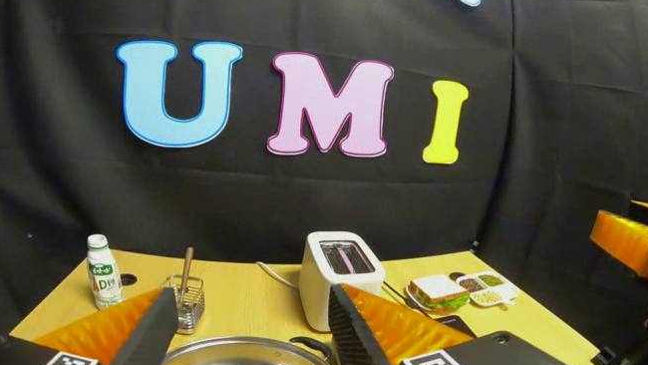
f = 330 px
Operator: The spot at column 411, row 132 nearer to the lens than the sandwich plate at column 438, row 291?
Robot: No.
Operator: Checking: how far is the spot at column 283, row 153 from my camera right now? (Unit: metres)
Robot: 0.882 metres from the camera.
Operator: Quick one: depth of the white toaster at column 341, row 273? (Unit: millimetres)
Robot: Approximately 582 millimetres.
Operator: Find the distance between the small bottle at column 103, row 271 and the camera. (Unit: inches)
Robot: 18.5 inches or so.
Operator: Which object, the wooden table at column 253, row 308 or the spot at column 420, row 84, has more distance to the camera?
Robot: Farther: the spot at column 420, row 84
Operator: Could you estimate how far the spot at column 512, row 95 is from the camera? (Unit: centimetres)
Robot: Close to 108.9 centimetres.
